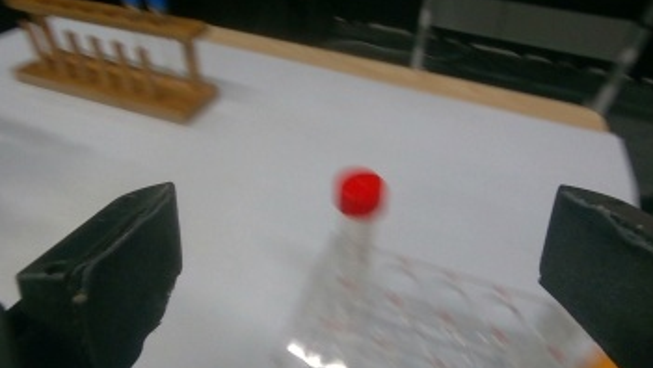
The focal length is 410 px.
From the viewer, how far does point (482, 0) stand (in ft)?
5.242

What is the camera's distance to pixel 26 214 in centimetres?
31.6

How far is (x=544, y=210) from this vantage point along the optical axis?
13.62 inches

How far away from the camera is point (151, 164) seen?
36.9cm

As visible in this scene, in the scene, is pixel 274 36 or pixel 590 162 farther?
pixel 274 36

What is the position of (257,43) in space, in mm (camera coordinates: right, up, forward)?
(-109, 222, 633)

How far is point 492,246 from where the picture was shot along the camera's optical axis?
314mm

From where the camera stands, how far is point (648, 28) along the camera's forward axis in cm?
136.1

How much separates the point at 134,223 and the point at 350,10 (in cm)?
237.7

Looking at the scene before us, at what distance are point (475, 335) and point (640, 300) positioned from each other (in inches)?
4.92

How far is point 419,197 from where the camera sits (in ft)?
1.157

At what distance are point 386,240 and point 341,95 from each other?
8.87 inches

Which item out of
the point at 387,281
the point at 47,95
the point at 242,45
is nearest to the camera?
the point at 387,281

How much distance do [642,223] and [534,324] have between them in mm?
135

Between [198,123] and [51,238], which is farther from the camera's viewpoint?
[198,123]

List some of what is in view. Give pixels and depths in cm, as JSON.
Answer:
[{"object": "red-capped tube", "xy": [359, 194], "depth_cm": 16.5}]

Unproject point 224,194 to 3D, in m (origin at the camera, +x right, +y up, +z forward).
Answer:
(-0.087, -0.009, 0.344)

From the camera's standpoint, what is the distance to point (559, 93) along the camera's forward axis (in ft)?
5.898
